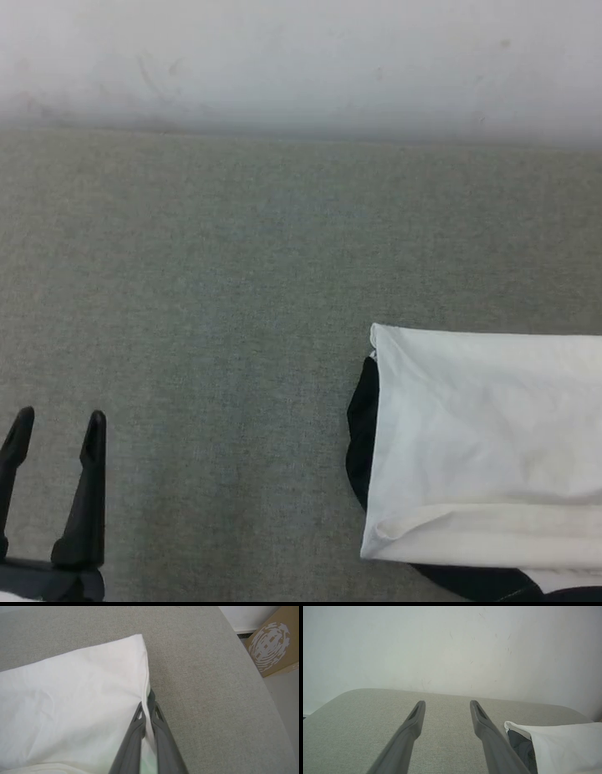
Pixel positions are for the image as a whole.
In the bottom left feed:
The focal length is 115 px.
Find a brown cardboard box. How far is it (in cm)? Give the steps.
Location: (271, 650)
Endpoints: (271, 615), (271, 676)
Size in the image = 676 - 615 = 61 px
Physical size ≈ 28.6 cm
Distance = focal length × physical size / size in the image = 115 × 28.6 / 61 = 53.9 cm
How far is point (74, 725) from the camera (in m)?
0.14
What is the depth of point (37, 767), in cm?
12.4
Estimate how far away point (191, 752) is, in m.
0.14
